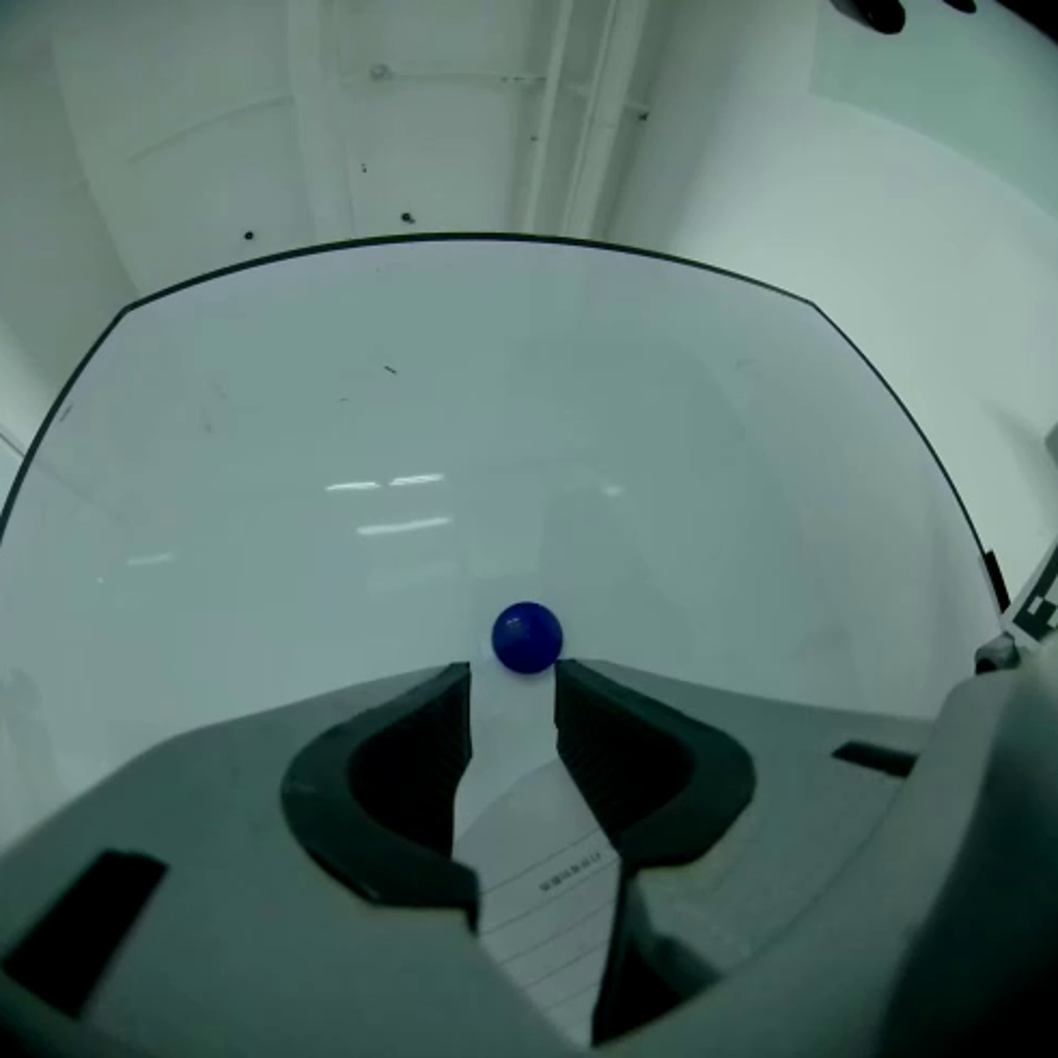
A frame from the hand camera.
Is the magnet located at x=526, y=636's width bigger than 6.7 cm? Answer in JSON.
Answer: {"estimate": false}
